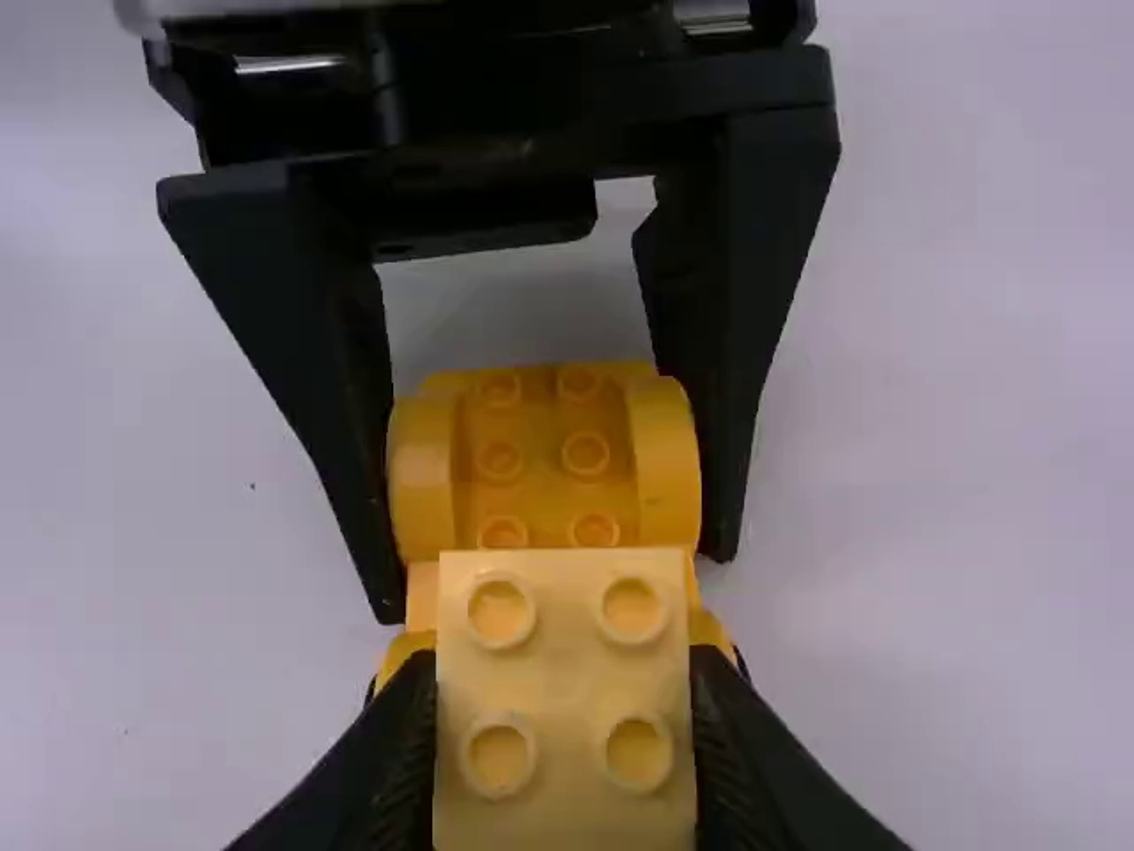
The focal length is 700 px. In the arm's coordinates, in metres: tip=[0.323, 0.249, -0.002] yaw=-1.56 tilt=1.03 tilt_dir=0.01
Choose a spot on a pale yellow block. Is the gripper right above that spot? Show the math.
Pale yellow block: pixel (567, 701)
Where the gripper would land: (574, 688)
Gap right in the image: about -0.001 m
Gap up in the image: about -0.003 m
Image right, in the arm's axes = (cos(yaw), sin(yaw)) = (cos(-1.56), sin(-1.56)) = (0.011, -1.000)
Image up, in the arm's axes = (-sin(yaw), cos(yaw)) = (1.000, 0.011)
Move = gap right * image right + gap up * image up = -0.001 * (0.011, -1.000) + (-0.003) * (1.000, 0.011) = (-0.003, 0.001) m
Goal = tip + move = (0.323, 0.249) + (-0.003, 0.001) = (0.320, 0.250) m
Length of the move = sqrt((-0.003)^2 + 0.001^2) = 0.003 m
Lined up (within 0.02 m)? 0.003 < 0.02, so yes
